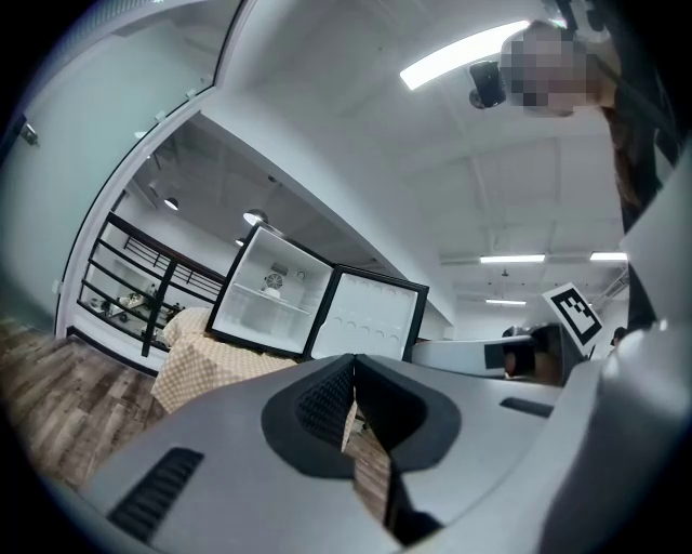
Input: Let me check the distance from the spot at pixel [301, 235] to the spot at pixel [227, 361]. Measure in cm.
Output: 415 centimetres
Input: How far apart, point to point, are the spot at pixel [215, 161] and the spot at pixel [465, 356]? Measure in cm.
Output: 410 centimetres
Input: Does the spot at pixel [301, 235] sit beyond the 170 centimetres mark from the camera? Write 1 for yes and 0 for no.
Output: 1
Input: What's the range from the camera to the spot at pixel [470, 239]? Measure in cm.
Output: 328 centimetres
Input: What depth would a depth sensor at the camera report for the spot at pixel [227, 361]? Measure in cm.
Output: 39 centimetres
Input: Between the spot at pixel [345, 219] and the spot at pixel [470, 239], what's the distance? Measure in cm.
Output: 319 centimetres
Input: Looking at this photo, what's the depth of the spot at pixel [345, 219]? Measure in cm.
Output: 201 centimetres
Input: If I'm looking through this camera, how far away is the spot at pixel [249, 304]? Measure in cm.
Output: 72 centimetres
